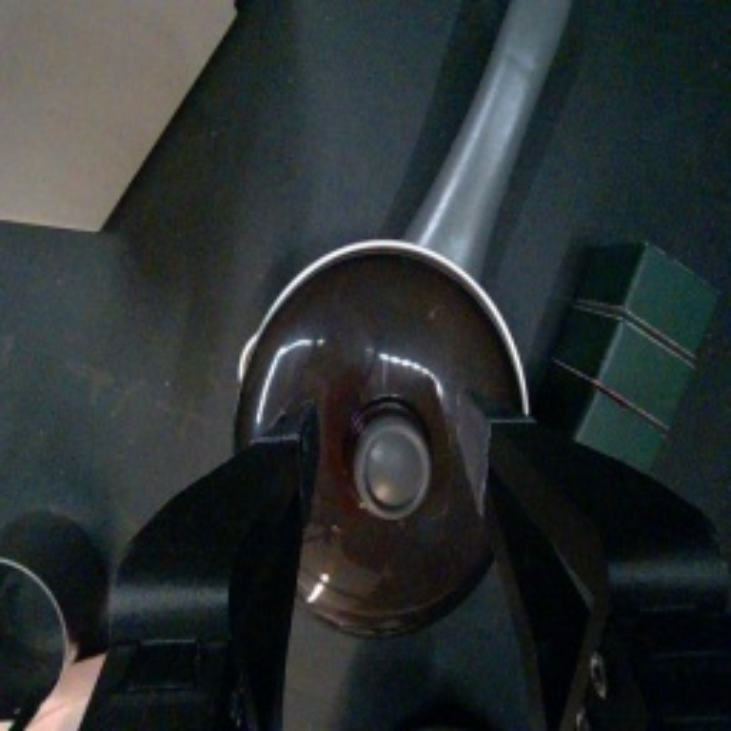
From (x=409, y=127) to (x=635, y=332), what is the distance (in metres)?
0.111

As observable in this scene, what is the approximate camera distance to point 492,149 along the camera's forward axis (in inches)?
7.30

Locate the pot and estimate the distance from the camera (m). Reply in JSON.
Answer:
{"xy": [386, 472], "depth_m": 0.157}

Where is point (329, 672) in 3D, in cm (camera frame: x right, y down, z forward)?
(-1.8, 11.9, 23.1)

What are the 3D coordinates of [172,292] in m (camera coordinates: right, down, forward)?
(-0.086, -0.025, 0.200)

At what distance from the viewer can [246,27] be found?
0.611ft

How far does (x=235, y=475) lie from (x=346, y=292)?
0.301 feet

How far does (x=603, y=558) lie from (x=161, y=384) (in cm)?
18.8

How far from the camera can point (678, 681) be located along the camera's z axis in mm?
64

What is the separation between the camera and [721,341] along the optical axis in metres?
0.214

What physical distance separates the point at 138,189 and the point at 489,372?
16.1 centimetres

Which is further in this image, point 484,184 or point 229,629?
point 484,184

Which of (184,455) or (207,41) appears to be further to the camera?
(184,455)

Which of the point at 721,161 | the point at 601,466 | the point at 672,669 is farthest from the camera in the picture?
the point at 721,161

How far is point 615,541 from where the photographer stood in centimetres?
7.1

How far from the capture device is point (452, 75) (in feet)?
0.627

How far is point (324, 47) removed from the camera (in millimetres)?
188

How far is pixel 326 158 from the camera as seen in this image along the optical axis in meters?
0.194
